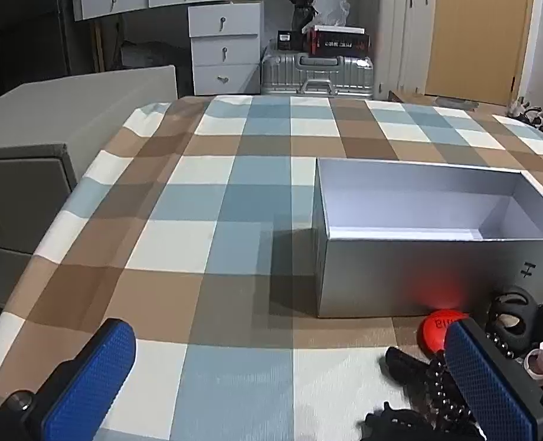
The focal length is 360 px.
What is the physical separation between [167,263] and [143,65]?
182.7 cm

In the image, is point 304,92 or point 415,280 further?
point 304,92

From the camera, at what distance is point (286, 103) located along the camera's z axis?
0.562 metres

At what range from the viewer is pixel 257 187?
0.353 metres

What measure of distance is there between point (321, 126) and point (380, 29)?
50.56 inches

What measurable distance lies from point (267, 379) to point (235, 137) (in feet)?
1.080

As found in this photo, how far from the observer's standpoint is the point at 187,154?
412 millimetres

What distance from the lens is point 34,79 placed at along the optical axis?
1.605 metres

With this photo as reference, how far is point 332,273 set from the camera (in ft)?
0.653

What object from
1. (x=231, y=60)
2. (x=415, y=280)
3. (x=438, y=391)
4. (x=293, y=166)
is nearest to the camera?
(x=438, y=391)

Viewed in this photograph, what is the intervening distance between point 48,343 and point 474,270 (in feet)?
0.905

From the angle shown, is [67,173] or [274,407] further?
[67,173]

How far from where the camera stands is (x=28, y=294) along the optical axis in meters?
0.229

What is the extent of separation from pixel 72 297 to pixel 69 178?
0.193m

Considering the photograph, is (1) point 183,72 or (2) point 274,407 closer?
(2) point 274,407

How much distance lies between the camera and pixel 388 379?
184 millimetres

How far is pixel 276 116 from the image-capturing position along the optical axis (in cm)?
51.3

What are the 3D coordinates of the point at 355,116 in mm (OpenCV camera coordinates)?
(124, -157, 520)

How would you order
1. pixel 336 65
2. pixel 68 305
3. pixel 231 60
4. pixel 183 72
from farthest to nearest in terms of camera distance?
1. pixel 183 72
2. pixel 231 60
3. pixel 336 65
4. pixel 68 305

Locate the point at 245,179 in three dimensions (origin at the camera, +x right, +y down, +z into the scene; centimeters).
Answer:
(-2.7, -4.1, 36.5)

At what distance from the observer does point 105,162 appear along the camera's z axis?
0.393 m

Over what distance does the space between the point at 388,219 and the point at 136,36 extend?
7.045ft

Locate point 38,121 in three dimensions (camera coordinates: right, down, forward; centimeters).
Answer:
(-33.0, -13.8, 42.1)
